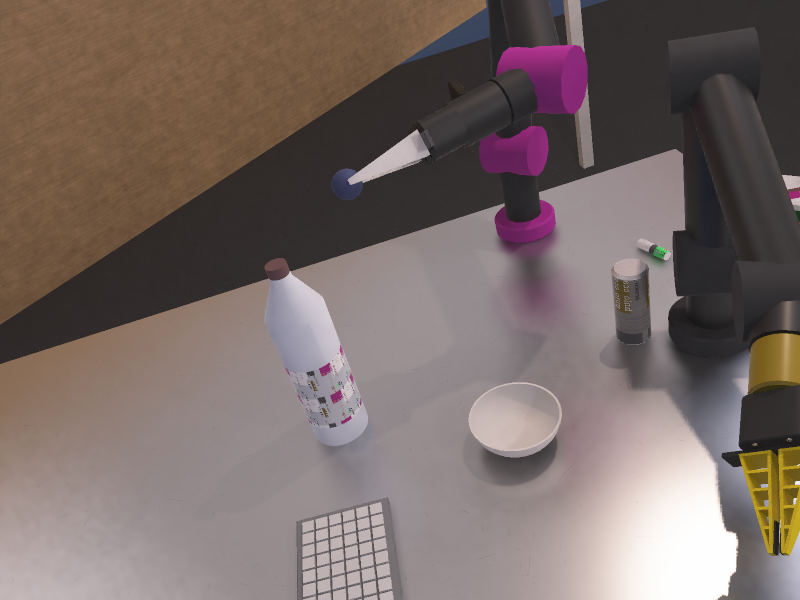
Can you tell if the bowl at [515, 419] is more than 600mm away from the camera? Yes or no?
Yes
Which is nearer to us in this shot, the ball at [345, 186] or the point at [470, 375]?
ball at [345, 186]
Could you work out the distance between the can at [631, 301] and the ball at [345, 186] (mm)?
455
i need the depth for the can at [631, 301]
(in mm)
1034
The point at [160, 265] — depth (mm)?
3568
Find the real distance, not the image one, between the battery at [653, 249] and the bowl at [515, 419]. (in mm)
452
